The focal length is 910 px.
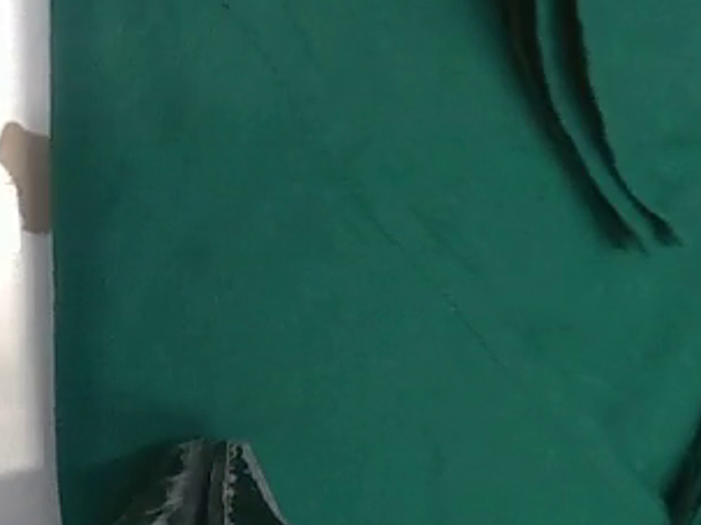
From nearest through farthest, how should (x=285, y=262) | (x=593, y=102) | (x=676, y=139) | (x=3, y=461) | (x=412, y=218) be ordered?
(x=3, y=461) < (x=285, y=262) < (x=412, y=218) < (x=593, y=102) < (x=676, y=139)

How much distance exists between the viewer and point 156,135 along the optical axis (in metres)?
0.15

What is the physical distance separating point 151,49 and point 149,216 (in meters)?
0.03

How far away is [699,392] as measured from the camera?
25.0cm

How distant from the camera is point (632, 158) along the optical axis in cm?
22.7

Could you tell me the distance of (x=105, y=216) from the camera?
141 millimetres

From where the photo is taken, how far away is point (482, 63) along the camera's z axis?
0.645 ft

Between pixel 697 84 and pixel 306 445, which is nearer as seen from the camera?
pixel 306 445

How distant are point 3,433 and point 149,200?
4.4cm

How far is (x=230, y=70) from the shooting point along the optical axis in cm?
15.7

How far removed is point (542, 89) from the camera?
0.679 feet

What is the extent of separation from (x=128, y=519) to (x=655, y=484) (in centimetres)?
17.2

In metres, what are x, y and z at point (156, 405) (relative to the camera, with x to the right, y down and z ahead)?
(-0.032, 0.024, 0.147)

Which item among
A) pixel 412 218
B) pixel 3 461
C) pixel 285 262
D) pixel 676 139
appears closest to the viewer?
pixel 3 461

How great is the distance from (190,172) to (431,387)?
0.224ft

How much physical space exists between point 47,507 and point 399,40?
0.363ft

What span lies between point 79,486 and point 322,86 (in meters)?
0.08

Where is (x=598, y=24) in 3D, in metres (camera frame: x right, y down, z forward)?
(0.055, -0.054, 0.213)

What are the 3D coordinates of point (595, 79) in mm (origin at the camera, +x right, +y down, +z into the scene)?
(55, -41, 212)

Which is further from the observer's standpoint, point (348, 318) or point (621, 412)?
point (621, 412)

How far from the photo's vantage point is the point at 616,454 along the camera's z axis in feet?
0.74

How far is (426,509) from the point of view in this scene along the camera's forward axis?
184mm

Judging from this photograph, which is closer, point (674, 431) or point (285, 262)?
point (285, 262)
